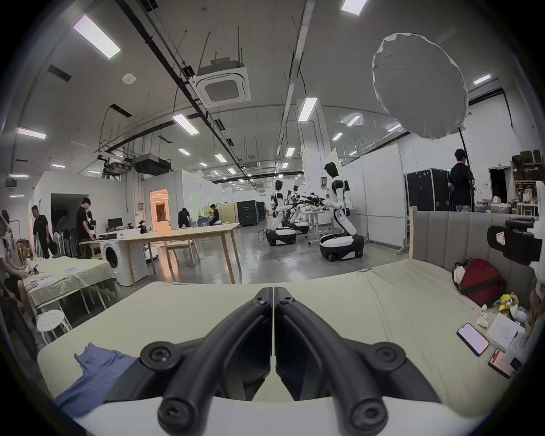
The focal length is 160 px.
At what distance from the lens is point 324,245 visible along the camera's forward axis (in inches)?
94.47

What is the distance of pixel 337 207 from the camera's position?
7.274ft

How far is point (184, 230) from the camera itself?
2.070 m

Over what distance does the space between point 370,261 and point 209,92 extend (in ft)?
13.308

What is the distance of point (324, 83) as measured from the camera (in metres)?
4.175

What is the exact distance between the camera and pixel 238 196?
27.584ft

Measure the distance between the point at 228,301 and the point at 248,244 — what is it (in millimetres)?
3668

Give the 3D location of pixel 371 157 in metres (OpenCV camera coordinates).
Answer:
(1.873, -1.151, 2.549)

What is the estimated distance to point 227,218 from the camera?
25.577 feet

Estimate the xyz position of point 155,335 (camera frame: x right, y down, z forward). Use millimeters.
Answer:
(-479, 481, 427)

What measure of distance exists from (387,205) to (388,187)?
0.322 meters

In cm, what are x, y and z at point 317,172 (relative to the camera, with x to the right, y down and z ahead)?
(167.9, -172.9, 571.7)

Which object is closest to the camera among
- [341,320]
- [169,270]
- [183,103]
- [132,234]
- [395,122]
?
[341,320]

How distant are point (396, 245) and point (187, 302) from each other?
3041mm

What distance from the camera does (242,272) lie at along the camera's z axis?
2415 mm

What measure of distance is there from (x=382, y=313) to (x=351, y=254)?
1948 millimetres

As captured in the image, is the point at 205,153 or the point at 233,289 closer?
the point at 233,289

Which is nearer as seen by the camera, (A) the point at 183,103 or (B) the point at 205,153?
(A) the point at 183,103

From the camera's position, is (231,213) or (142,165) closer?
(142,165)

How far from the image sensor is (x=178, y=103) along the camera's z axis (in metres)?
3.933

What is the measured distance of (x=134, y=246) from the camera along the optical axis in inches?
73.75

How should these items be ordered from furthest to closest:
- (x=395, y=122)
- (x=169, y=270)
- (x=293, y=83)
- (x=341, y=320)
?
(x=395, y=122), (x=293, y=83), (x=169, y=270), (x=341, y=320)

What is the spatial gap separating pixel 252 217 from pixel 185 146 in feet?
18.673
